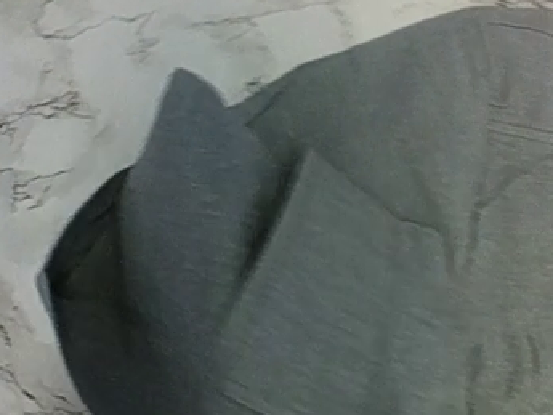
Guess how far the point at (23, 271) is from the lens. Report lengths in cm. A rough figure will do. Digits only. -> 23
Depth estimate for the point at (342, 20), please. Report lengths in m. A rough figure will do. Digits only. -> 0.25
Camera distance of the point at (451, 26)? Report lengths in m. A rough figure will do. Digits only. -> 0.25
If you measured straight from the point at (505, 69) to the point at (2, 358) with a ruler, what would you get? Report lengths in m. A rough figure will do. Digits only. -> 0.28
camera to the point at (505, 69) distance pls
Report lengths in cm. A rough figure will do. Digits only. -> 25
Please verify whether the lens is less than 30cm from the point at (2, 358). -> yes
